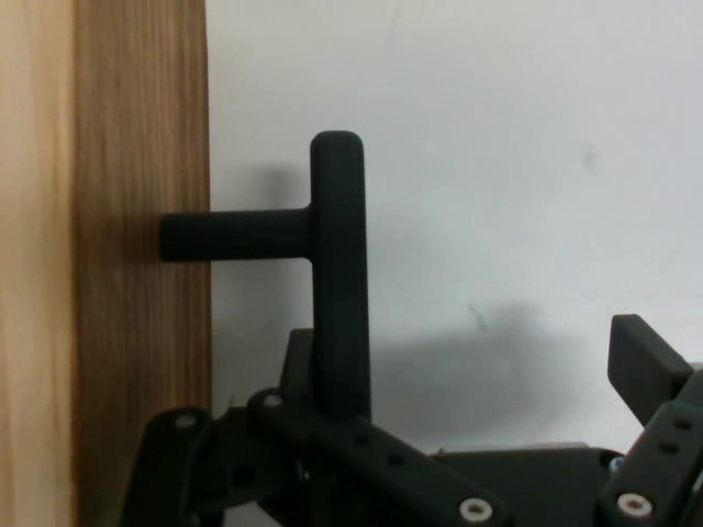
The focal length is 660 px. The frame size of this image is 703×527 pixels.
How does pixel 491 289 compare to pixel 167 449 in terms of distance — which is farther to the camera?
pixel 491 289

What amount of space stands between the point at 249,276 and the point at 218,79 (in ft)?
0.24

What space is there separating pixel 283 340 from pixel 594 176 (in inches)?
4.88

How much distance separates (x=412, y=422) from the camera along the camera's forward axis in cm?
23.2

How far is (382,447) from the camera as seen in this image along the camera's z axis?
0.11m

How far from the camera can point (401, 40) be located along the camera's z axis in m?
0.24

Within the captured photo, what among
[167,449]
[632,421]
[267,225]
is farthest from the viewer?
[632,421]

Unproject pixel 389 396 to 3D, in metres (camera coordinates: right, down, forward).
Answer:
(0.013, 0.047, 0.233)

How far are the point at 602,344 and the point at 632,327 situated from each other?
0.200ft

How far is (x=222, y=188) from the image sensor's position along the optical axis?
0.24m

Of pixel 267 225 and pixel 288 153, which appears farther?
pixel 288 153

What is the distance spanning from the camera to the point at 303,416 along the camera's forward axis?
0.413 feet

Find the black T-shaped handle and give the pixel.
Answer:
[335,275]

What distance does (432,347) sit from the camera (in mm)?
234

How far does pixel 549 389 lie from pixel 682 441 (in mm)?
123

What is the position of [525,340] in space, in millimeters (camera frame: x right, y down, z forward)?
(60, 27, 232)

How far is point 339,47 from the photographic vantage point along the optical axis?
0.24 meters

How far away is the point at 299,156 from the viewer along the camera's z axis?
242 millimetres
